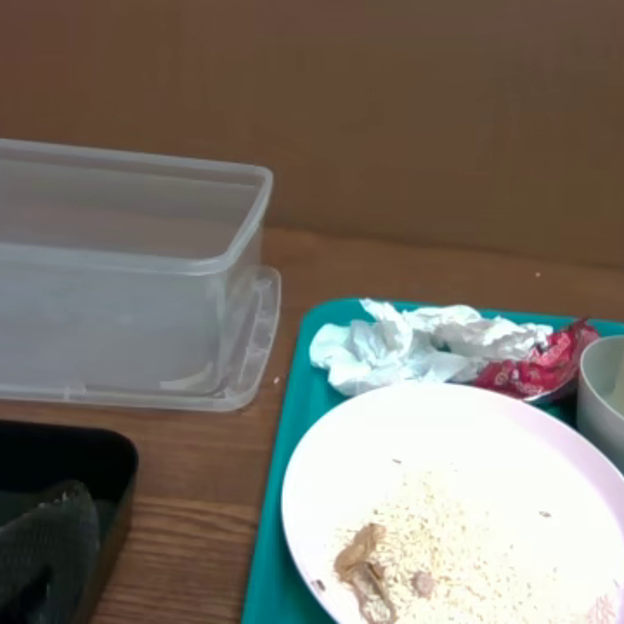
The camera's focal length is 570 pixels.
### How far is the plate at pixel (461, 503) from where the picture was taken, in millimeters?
~302 mm

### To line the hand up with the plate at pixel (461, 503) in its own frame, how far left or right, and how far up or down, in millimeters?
51 mm right and 152 mm down

